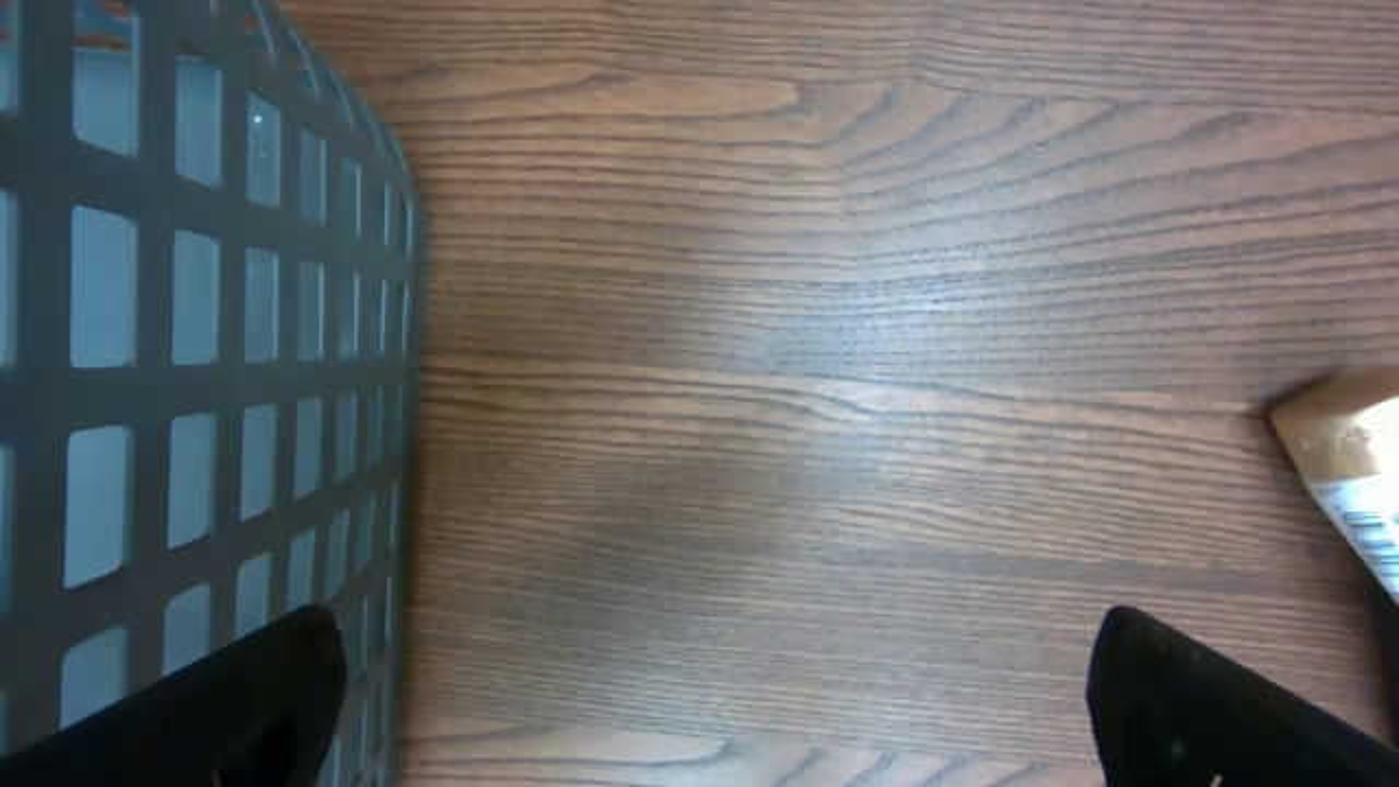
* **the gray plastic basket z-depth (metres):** 0.15
